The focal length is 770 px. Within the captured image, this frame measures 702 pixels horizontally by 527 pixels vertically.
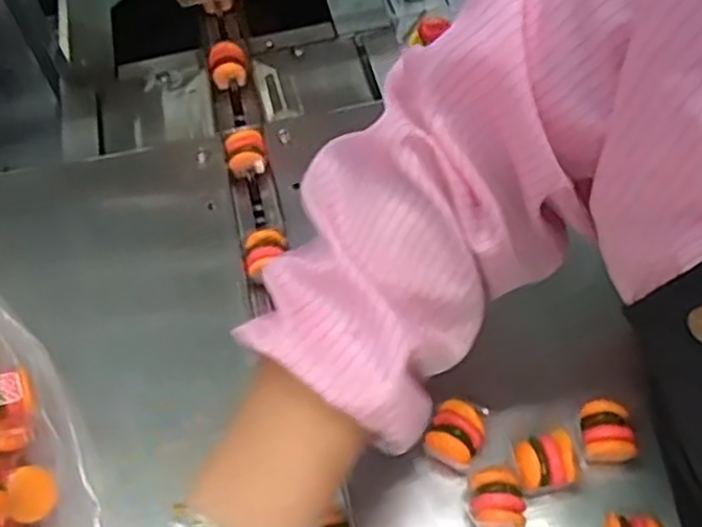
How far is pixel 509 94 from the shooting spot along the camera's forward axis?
309 millimetres

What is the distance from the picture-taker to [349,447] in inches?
12.94

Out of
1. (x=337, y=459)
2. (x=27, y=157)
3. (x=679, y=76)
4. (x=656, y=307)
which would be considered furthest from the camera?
(x=27, y=157)

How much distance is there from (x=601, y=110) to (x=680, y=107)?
0.200 feet

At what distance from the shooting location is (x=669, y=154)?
0.818 ft

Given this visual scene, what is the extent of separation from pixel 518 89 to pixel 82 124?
465 mm

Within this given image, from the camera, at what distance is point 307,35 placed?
70.1cm

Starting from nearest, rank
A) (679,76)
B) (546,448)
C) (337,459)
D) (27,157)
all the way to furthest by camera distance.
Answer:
1. (679,76)
2. (337,459)
3. (546,448)
4. (27,157)

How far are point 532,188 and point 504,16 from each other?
71 mm

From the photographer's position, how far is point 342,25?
30.93 inches

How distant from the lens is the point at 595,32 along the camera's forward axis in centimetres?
28.1

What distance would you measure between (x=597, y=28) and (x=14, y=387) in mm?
348

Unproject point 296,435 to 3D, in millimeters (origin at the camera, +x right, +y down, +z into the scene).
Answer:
(-23, 73, 330)

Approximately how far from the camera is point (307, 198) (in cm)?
38.8

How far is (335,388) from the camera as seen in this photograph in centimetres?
31.7

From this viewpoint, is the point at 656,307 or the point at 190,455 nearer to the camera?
the point at 656,307

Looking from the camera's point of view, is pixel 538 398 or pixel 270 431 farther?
pixel 538 398

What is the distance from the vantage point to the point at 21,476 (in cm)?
42.3

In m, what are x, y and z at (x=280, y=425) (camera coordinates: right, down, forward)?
(-0.030, 0.069, 0.333)

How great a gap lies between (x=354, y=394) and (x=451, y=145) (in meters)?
0.113

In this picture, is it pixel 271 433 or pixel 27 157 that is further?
pixel 27 157

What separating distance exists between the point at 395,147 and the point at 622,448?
222 millimetres

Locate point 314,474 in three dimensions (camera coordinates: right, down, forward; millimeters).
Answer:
(-15, 89, 327)
